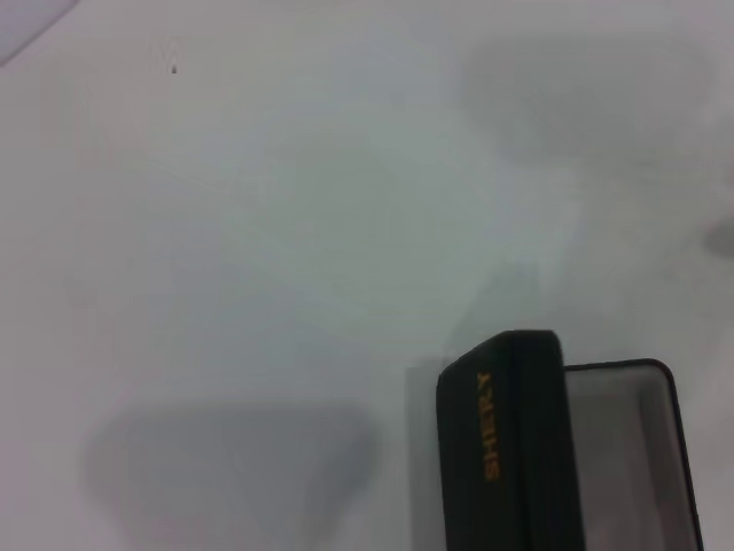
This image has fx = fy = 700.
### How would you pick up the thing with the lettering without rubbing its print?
Gently, by its unprinted sides

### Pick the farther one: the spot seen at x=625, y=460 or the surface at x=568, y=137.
surface at x=568, y=137

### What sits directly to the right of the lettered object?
A grey, tray-like part with a dark rim

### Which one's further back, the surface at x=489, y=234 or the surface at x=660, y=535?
surface at x=489, y=234

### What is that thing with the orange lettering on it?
It is a black, box-like object that reads SHERY, possibly a case.

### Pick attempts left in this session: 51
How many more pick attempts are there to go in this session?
51 pick attempts

